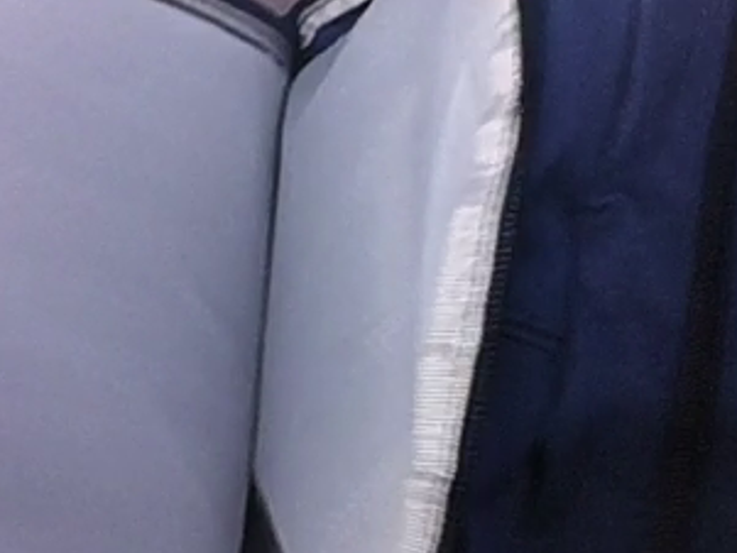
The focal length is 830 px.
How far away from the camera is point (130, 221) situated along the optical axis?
0.683 feet

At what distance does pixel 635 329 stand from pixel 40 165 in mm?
151

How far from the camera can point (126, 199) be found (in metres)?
0.21

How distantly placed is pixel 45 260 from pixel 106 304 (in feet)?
0.06

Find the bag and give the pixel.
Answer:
[706, 341]

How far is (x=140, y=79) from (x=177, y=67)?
13 mm

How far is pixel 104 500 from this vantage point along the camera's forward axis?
0.611ft

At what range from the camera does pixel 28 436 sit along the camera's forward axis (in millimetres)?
179

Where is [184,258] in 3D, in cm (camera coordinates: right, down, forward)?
(-4.8, -0.5, 21.5)

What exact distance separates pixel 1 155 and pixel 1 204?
0.043 feet

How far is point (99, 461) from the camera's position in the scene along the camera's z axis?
0.19 metres

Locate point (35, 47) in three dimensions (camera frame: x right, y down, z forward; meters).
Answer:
(-0.090, -0.061, 0.206)

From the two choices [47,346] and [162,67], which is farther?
[162,67]

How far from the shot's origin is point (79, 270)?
0.20 meters

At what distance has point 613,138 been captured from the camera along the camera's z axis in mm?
182

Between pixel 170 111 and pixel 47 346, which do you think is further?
pixel 170 111

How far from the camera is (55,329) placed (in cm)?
18.9
